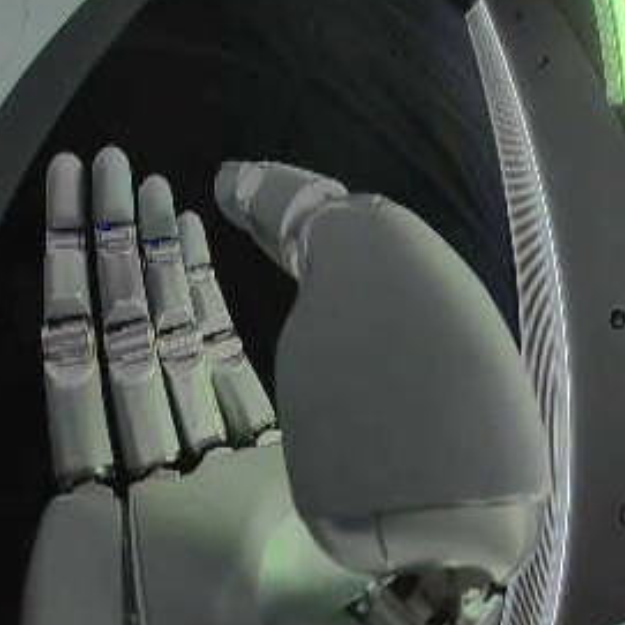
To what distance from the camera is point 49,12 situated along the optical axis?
132 mm

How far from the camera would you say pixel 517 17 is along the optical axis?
5.548 ft

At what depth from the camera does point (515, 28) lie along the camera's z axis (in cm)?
171.9

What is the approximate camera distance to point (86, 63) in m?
0.237

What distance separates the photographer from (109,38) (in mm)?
258

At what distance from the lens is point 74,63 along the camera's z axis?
21.6 cm

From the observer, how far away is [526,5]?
1603 millimetres

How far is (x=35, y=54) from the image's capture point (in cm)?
14.1
